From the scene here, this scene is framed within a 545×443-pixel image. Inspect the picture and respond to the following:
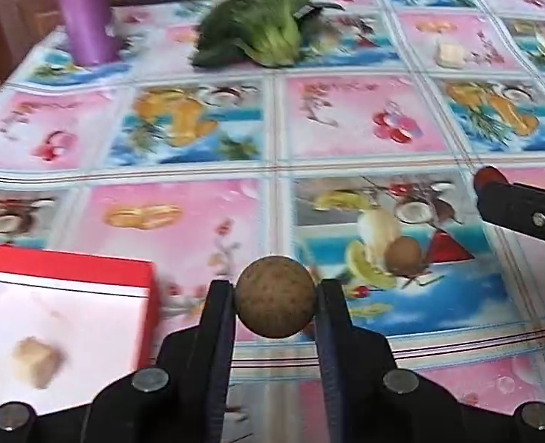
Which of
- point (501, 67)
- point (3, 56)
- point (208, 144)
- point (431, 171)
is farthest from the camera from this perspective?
point (3, 56)

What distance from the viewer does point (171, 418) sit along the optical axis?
77 millimetres

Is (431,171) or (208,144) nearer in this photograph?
(431,171)

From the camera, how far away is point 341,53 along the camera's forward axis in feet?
1.507

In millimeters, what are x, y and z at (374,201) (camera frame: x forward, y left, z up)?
(299, -68, 13)

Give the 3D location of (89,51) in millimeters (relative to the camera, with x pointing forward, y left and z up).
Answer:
(463, 209, 189)

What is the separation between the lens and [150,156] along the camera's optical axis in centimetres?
34.4

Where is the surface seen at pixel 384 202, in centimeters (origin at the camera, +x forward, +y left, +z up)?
(29.8, -7.4, 1.2)

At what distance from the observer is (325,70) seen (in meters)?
0.431

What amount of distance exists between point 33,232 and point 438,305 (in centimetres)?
26.7

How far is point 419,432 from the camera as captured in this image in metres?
0.068

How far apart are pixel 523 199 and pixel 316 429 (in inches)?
5.31

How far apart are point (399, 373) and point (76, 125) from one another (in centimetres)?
38.3

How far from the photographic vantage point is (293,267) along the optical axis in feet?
0.397

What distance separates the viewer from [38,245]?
28.1cm

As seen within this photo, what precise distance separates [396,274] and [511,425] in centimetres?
18.6

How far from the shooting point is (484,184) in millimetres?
192

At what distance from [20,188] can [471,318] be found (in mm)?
333

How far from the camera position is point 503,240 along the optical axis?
268 millimetres

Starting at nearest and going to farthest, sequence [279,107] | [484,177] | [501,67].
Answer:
1. [484,177]
2. [279,107]
3. [501,67]

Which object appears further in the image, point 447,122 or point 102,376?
point 447,122

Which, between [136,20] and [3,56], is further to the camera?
[3,56]

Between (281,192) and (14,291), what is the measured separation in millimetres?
186
